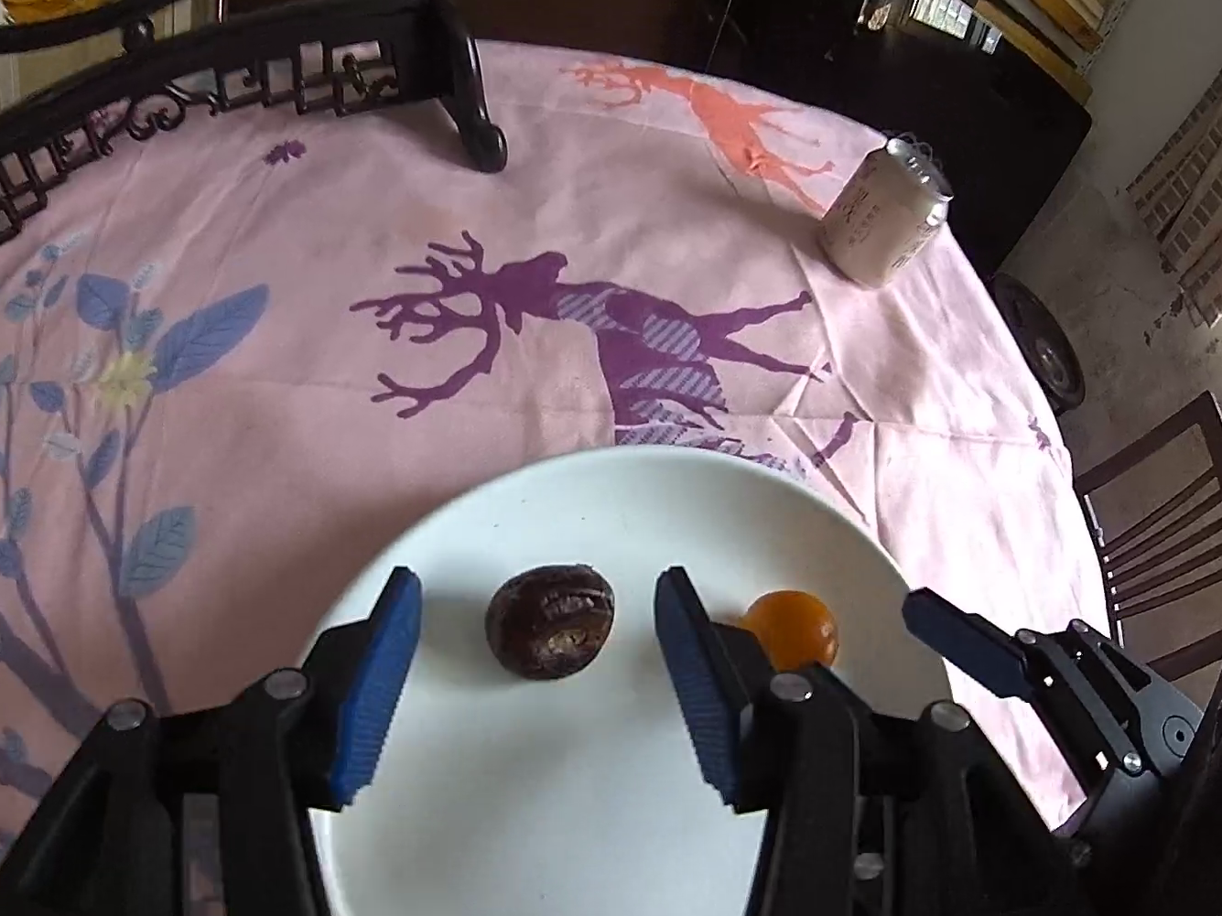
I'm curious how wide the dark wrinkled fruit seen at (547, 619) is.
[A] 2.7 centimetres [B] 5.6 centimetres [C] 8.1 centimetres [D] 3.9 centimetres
D
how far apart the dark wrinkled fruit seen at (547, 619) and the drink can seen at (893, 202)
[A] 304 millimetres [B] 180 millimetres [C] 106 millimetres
A
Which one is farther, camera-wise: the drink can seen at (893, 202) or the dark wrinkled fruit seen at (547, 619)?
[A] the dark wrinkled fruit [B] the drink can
B
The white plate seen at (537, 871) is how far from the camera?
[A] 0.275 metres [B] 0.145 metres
B
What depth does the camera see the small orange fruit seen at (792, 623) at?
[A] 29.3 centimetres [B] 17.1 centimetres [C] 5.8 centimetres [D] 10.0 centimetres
B
